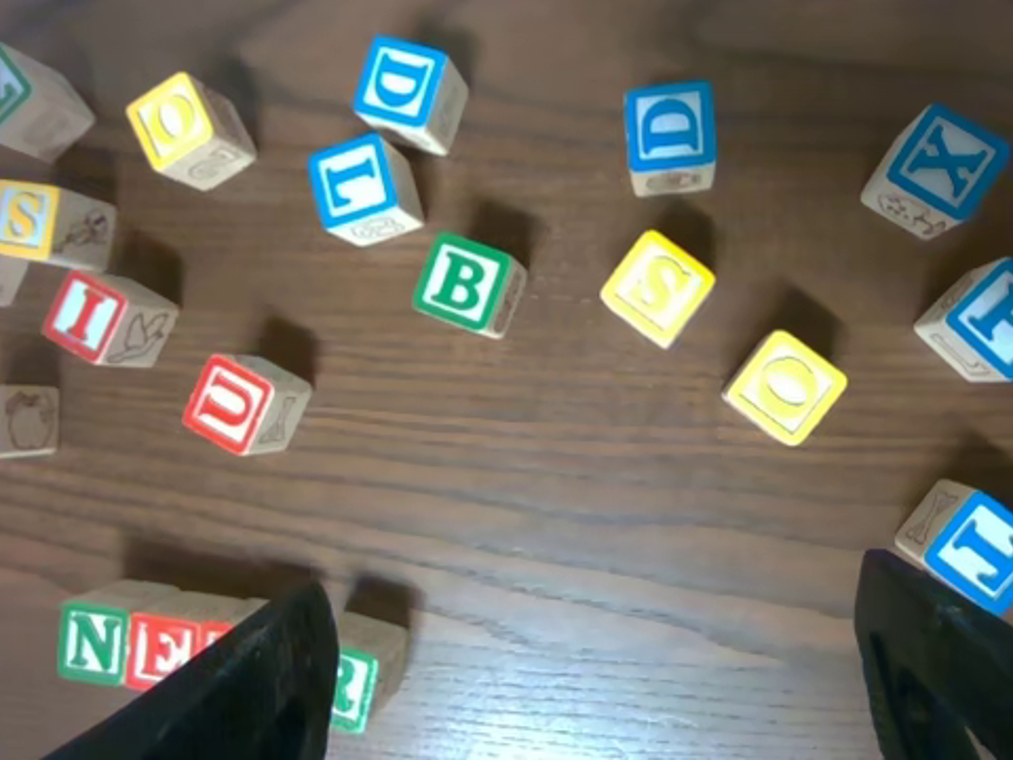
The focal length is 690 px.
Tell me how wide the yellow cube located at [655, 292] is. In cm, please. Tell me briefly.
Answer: Looks like 3.1 centimetres.
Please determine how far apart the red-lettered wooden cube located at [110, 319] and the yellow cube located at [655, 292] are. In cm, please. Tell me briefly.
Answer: Straight line: 21.2 centimetres.
